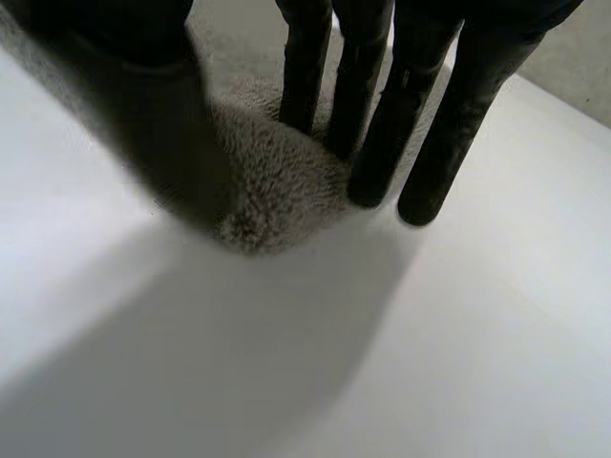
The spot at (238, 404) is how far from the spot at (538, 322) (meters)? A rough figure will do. approx. 0.15 m
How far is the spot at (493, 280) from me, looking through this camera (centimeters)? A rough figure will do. approx. 19 cm
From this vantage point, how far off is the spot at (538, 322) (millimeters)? approx. 182 mm
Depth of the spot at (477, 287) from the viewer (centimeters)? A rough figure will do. approx. 18 cm
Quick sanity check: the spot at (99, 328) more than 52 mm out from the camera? yes
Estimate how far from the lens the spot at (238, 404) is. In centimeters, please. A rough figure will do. approx. 12 cm
